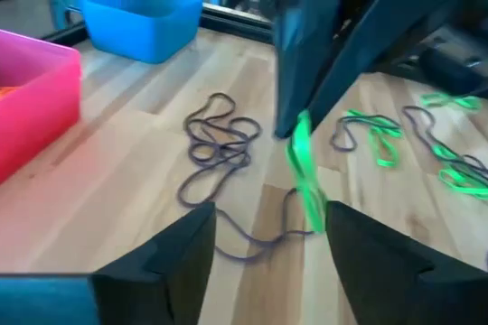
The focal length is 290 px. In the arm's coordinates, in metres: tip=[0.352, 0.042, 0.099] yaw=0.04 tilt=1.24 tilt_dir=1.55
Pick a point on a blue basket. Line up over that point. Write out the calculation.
Blue basket: at (140, 30)
Going straight down, the gripper lands: below the picture
Gap right in the picture ≈ -0.149 m
Gap up in the picture ≈ 0.345 m
Picture right, in the arm's axes = (cos(yaw), sin(yaw)) = (cos(0.04), sin(0.04)) = (0.999, 0.040)
Picture up, in the arm's axes = (-sin(yaw), cos(yaw)) = (-0.040, 0.999)
Move = gap right · picture right + gap up · picture up = -0.149 · (0.999, 0.040) + 0.345 · (-0.040, 0.999) = (-0.163, 0.339) m
New position = tip + move = (0.352, 0.042) + (-0.163, 0.339) = (0.189, 0.381) m
Distance to move = √((-0.163)² + 0.339²) = 0.376 m
Lined up to begin with (within 0.02 m)? 0.376 ≥ 0.02, so no
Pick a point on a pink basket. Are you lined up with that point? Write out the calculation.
Pink basket: at (9, 129)
Going straight down, the gripper lands: below the picture
Gap right in the picture ≈ -0.182 m
Gap up in the picture ≈ 0.112 m
Picture right, in the arm's axes = (cos(yaw), sin(yaw)) = (cos(0.04), sin(0.04)) = (0.999, 0.040)
Picture up, in the arm's axes = (-sin(yaw), cos(yaw)) = (-0.040, 0.999)
Move = gap right · picture right + gap up · picture up = -0.182 · (0.999, 0.040) + 0.112 · (-0.040, 0.999) = (-0.186, 0.105) m
New position = tip + move = (0.352, 0.042) + (-0.186, 0.105) = (0.166, 0.147) m
Distance to move = √((-0.186)² + 0.105²) = 0.214 m
Lined up (within 0.02 m)? 0.214 ≥ 0.02, so no
